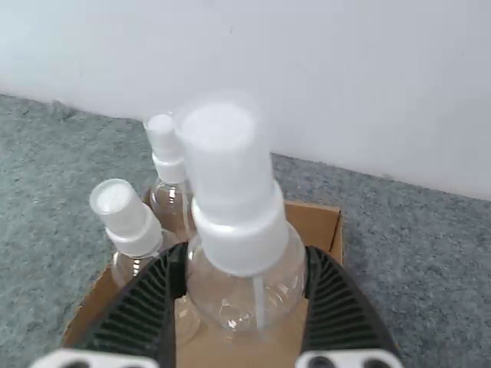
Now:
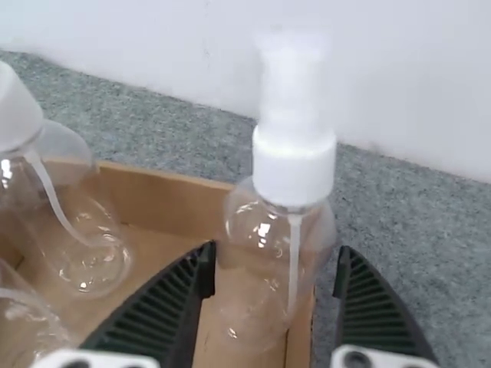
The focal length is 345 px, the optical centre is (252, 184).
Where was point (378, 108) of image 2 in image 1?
[385, 146]
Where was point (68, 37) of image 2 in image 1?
[162, 108]
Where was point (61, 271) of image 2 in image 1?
hidden
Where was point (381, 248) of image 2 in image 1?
[393, 245]
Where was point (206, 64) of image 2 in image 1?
[259, 121]
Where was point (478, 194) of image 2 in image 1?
[468, 206]
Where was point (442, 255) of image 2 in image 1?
[438, 249]
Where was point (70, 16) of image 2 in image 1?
[165, 94]
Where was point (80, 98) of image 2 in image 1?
hidden
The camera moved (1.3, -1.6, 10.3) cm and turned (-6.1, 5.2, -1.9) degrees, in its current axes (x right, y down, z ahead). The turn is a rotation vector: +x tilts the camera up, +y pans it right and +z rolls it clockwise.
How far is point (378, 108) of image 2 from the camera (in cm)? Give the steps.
Match in image 1: (385, 146)
Lens distortion: small
Corrected for the turn = (385, 146) rotated by (6.1, -5.2, 1.9) degrees = (354, 114)
Disparity in x = 354 - 378 = -24 px
Pixels from centre = 354 - 252 = 102 px
Depth = (focal length · move right - pixels from centre · move ahead) / disparity = (345 · 1.3 - 102 · 10.3) / (-24) = (448.5 - 1050.6) / (-24) = -602.1 / (-24) = 25.1 cm
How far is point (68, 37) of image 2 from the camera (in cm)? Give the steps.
Match in image 1: (162, 108)
Lens distortion: small
Corrected for the turn = (162, 108) rotated by (6.1, -5.2, 1.9) degrees = (128, 62)
Disparity in x = 128 - 68 = 60 px
Pixels from centre = 128 - 252 = -124 px
Depth = (focal length · move right - pixels from centre · move ahead) / disparity = (345 · 1.3 - (-124) · 10.3) / 60 = (448.5 - (-1277.2)) / 60 = 1725.7 / 60 = 28.8 cm
